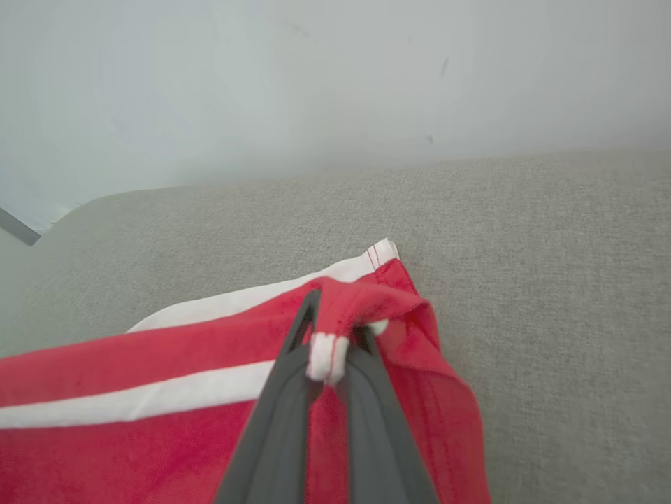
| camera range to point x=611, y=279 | 185 millimeters. |
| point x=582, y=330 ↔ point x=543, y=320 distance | 18 millimeters. |
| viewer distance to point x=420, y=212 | 262 millimeters. |
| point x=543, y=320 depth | 181 millimeters. |
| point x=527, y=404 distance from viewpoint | 159 millimeters. |
